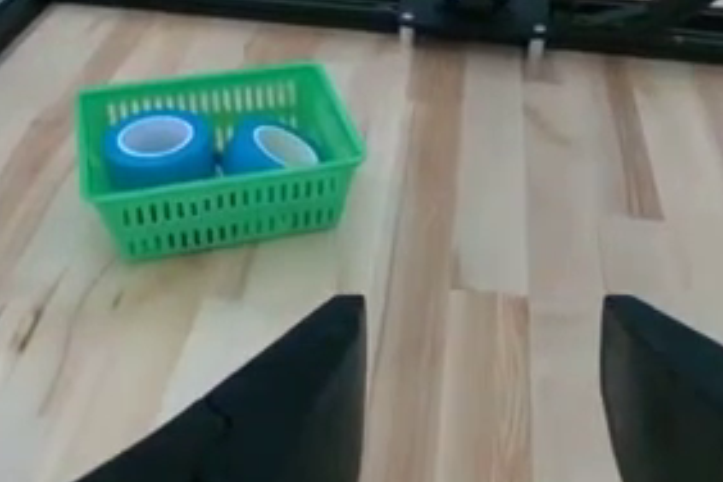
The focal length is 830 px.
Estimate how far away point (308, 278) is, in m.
0.46
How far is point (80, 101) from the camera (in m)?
0.49
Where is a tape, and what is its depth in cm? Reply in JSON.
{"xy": [160, 142], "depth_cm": 48.2}
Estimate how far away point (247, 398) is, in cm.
7.4
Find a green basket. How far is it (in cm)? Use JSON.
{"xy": [229, 211], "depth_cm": 45.7}
